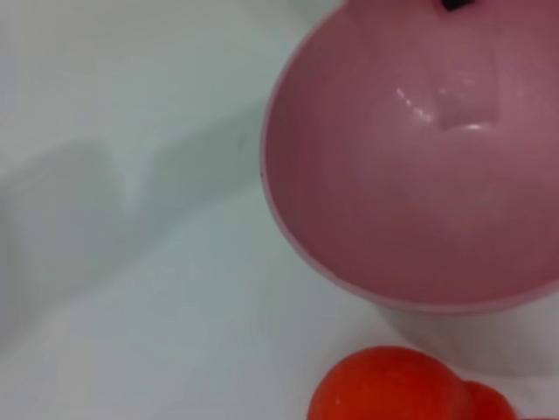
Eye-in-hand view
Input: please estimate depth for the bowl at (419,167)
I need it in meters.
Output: Looks like 0.265m.
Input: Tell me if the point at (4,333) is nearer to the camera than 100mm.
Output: no
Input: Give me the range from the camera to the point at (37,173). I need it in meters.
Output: The point at (37,173) sits about 0.374m away.
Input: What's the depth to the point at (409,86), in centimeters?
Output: Roughly 26.3cm.
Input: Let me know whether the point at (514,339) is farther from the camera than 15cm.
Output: yes
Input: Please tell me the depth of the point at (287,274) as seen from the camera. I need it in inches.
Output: About 11.6in from the camera.
